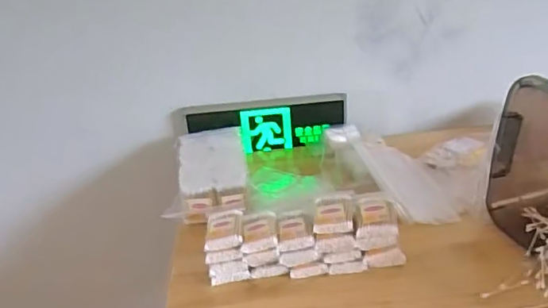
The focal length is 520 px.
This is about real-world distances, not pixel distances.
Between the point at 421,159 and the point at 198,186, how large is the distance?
1.387 feet

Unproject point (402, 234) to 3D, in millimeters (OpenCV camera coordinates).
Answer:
(203, 128, 826)

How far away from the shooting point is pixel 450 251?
0.817m

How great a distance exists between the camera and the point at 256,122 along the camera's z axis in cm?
108.6

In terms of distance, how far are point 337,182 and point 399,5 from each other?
1.247ft

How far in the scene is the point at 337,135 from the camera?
3.414 feet

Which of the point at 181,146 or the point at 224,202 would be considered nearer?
the point at 224,202

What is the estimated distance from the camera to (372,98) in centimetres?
113.0

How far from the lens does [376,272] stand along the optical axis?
30.32 inches

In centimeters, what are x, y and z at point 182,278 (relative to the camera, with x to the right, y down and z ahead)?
(-13.9, 18.8, 78.9)

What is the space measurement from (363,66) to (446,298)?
552 mm

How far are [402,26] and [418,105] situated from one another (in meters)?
0.170

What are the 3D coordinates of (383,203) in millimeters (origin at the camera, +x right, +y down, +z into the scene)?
(162, 74, 772)

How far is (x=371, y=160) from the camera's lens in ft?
3.122

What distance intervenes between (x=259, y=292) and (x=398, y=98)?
0.555 meters

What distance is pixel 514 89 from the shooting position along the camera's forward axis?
0.764m

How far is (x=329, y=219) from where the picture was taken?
76.8 centimetres

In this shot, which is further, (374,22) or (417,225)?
(374,22)

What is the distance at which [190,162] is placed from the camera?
96.0 centimetres

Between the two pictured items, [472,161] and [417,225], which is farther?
[472,161]

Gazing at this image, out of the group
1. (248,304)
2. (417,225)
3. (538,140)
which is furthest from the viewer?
(538,140)

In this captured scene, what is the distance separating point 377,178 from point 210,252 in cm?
32.9

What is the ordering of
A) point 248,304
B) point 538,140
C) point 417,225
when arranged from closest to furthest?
point 248,304
point 417,225
point 538,140
